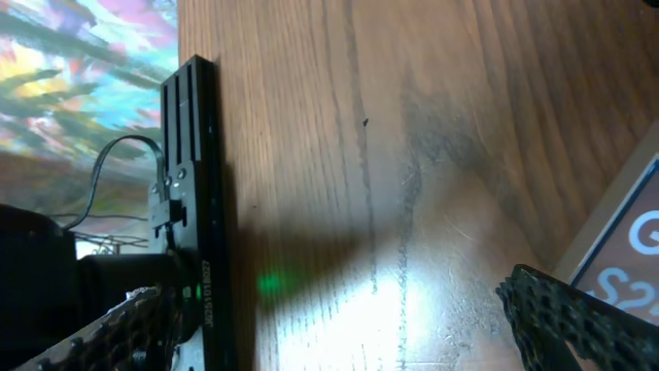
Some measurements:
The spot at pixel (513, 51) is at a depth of 6.2 inches.
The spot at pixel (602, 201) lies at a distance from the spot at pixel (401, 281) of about 3.7 inches.
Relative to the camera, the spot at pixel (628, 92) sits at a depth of 5.2 inches.
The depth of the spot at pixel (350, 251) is 7.7 inches.
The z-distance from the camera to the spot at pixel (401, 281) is 6.9 inches.
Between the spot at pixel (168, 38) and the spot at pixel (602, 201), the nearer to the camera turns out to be the spot at pixel (602, 201).
